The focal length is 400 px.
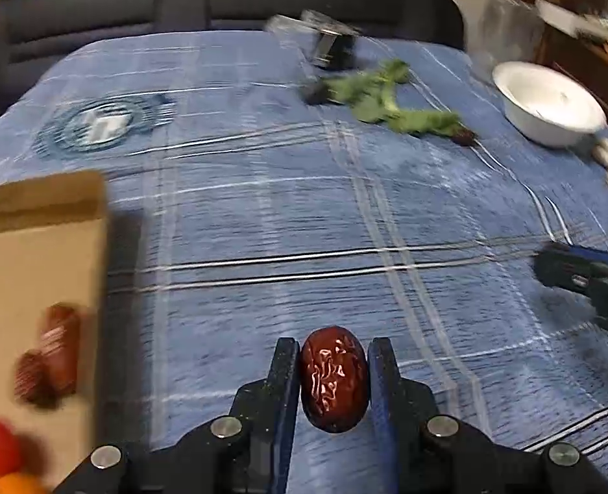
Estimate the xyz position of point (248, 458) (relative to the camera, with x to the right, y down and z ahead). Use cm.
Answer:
(-1.2, 4.2, 7.1)

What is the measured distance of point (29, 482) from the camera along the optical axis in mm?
112

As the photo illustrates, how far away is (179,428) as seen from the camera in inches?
6.49

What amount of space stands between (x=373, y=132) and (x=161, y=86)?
266 mm

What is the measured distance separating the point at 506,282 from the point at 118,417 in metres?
0.247

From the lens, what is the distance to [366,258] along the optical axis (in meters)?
0.253

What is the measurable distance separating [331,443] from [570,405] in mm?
136

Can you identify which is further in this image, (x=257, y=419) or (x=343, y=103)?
(x=343, y=103)

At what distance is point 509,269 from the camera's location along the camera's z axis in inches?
10.02

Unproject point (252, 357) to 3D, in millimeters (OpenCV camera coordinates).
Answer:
(-27, 56, 197)

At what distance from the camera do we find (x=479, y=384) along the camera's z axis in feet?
0.618

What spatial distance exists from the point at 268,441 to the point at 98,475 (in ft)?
0.117

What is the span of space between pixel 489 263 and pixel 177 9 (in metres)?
1.250

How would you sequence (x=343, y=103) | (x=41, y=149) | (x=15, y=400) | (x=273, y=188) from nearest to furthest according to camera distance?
1. (x=15, y=400)
2. (x=273, y=188)
3. (x=41, y=149)
4. (x=343, y=103)

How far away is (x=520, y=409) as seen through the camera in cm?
17.6

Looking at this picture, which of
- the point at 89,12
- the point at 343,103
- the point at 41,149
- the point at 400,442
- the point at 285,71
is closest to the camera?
the point at 400,442

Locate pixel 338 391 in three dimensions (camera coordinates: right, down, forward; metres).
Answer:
(0.009, 0.038, 0.099)

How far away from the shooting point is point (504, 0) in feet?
1.390

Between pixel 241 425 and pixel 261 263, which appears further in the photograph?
pixel 261 263

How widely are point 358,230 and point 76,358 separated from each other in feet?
0.630

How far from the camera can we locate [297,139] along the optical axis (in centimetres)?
34.5

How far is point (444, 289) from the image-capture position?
0.238m
